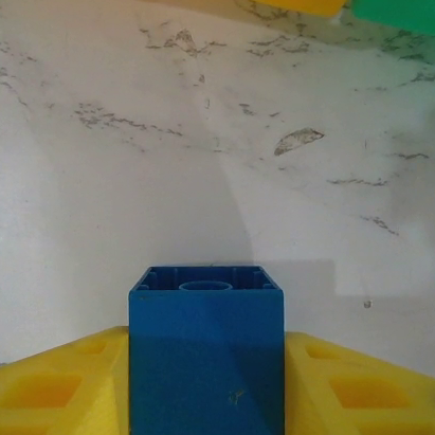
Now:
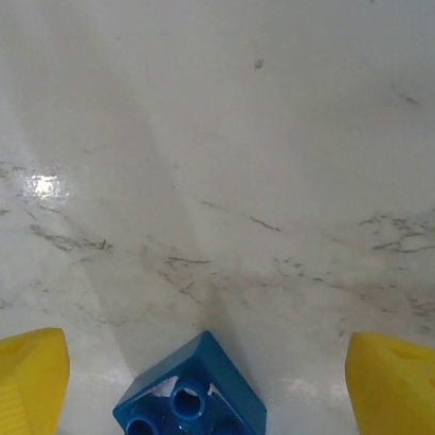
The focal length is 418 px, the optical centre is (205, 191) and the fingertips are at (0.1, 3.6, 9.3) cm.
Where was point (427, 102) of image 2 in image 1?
out of view
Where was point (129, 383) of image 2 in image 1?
out of view
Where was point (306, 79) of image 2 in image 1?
[416, 323]
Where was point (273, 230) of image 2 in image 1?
out of view
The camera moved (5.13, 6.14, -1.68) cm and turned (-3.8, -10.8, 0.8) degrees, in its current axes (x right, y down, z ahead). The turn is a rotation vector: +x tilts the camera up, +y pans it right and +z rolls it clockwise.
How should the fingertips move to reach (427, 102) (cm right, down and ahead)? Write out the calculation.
Match in image 1: out of view, so can't triangulate
Depth by eye ~ 11.6 cm
Right of the camera = (x - centre x) * depth / focal length = (427 - 205) * 11.6 / 418 = 6.2 cm
Down from the camera = (y - centre y) * depth / focal length = (102 - 191) * 11.6 / 418 = -2.5 cm
From the fingertips = (right, down, depth) - fingertips = (6.2, -2.5, 11.6) - (0.1, 3.6, 9.3) = (6.1, -6.1, 2.3) cm
Is that point where the fingertips would close? no
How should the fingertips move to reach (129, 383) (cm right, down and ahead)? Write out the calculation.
Match in image 1: out of view, so can't triangulate
Depth by eye ~ 13.6 cm
Right of the camera = (x - centre x) * depth / focal length = (129 - 205) * 13.6 / 418 = -2.5 cm
Down from the camera = (y - centre y) * depth / focal length = (383 - 191) * 13.6 / 418 = 6.2 cm
From the fingertips = (right, down, depth) - fingertips = (-2.5, 6.2, 13.6) - (0.1, 3.6, 9.3) = (-2.6, 2.6, 4.3) cm
Is that point where the fingertips would close? no
